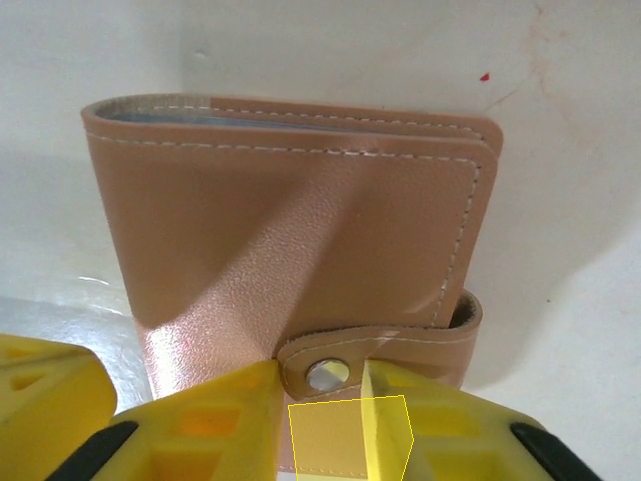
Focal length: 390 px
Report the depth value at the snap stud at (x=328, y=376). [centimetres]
8.8 centimeters
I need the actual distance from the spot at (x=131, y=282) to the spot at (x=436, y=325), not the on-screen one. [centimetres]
6.5 centimeters
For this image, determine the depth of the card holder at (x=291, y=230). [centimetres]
7.2 centimeters
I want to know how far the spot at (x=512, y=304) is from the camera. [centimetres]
9.9 centimeters
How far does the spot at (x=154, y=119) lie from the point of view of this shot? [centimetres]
7.3 centimeters
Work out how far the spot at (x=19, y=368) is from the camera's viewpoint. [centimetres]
7.6 centimeters
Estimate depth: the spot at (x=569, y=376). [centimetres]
10.9 centimeters
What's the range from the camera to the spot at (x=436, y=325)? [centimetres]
8.2 centimeters
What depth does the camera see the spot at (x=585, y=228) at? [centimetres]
8.7 centimeters
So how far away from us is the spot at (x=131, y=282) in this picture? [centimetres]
8.2 centimeters
